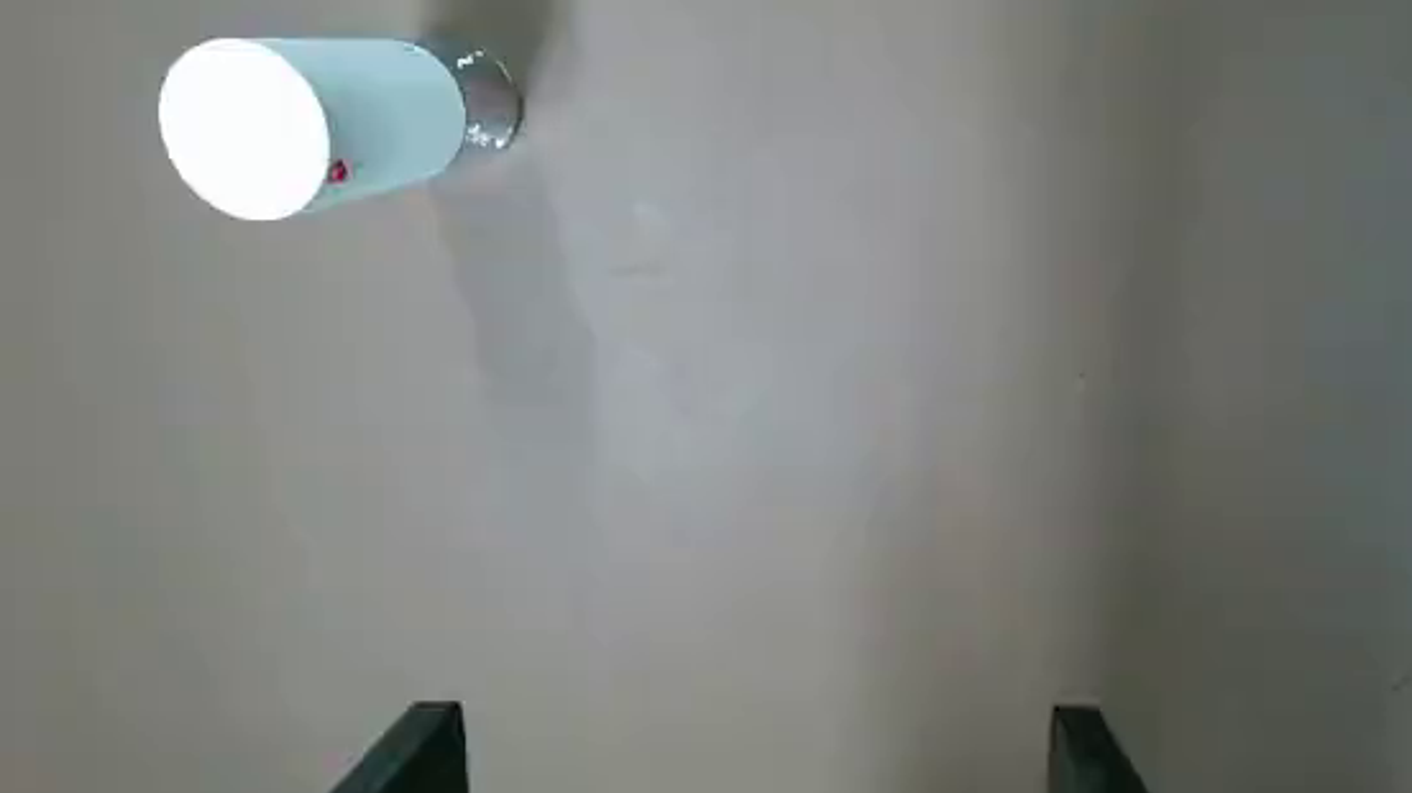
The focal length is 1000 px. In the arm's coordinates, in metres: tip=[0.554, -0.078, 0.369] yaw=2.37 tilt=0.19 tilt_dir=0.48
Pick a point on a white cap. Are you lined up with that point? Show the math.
White cap: at (241, 116)
Spot straight below the gripper: (856, 278)
Error right in the picture ≈ -0.199 m
Error up in the picture ≈ 0.087 m
Picture right, in the arm's axes = (cos(yaw), sin(yaw)) = (cos(2.37), sin(2.37)) = (-0.717, 0.697)
Picture up, in the arm's axes = (-sin(yaw), cos(yaw)) = (-0.697, -0.717)
Move = error right × picture right + error up × picture up = -0.199 × (-0.717, 0.697) + 0.087 × (-0.697, -0.717) = (0.082, -0.201) m
Target = tip + move = (0.554, -0.078) + (0.082, -0.201) = (0.636, -0.279) m
Distance to move = √(0.082² + (-0.201)²) = 0.217 m
Lined up (within 0.02 m)? 0.217 ≥ 0.02, so no
